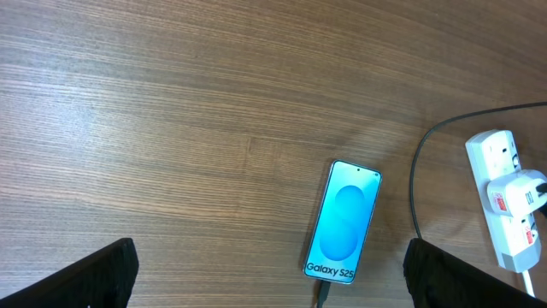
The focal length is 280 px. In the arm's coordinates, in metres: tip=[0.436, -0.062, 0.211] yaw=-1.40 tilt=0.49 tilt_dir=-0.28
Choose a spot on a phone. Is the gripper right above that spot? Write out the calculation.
Phone: at (344, 217)
Where the gripper would land: (227, 181)
Gap right in the picture ~ 0.142 m
Gap up in the picture ~ -0.047 m
Picture right, in the arm's axes = (cos(yaw), sin(yaw)) = (cos(-1.40), sin(-1.40)) = (0.170, -0.985)
Picture up, in the arm's axes = (-sin(yaw), cos(yaw)) = (0.985, 0.170)
Move = gap right * picture right + gap up * picture up = 0.142 * (0.170, -0.985) + (-0.047) * (0.985, 0.170) = (-0.022, -0.148) m
New position = tip + move = (0.436, -0.062) + (-0.022, -0.148) = (0.414, -0.210) m
Distance to move = sqrt((-0.022)**2 + (-0.148)**2) = 0.150 m
Lined up (within 0.02 m)? 0.150 >= 0.02, so no
